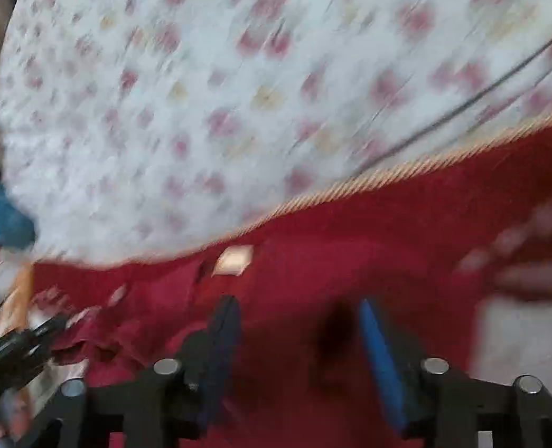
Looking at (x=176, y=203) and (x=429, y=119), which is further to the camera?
(x=176, y=203)

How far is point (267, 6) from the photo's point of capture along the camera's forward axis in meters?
0.243

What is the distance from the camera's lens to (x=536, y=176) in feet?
0.566

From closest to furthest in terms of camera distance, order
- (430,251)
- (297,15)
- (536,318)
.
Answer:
1. (536,318)
2. (430,251)
3. (297,15)

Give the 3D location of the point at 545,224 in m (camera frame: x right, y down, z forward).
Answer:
(0.169, 0.000, 0.153)

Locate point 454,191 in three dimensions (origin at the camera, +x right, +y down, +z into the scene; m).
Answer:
(0.134, -0.025, 0.219)

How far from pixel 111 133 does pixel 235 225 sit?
22.1 centimetres

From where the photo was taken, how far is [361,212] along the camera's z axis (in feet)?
0.875

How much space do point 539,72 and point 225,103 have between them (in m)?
0.274

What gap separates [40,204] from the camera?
627 millimetres

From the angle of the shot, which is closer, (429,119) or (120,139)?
(429,119)

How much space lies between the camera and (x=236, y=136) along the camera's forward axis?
0.305m

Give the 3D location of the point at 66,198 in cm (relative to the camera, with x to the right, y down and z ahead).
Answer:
(-41.3, -4.8, 54.3)

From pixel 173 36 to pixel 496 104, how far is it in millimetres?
309

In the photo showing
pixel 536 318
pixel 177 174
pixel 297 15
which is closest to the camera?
pixel 536 318

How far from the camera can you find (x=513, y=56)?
164mm

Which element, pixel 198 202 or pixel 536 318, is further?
pixel 198 202

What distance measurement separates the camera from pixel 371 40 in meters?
0.212

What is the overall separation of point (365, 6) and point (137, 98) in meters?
0.272

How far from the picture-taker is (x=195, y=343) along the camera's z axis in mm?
93

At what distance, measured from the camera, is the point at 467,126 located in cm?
21.1

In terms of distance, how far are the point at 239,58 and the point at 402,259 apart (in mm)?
222

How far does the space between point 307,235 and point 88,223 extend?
0.441m
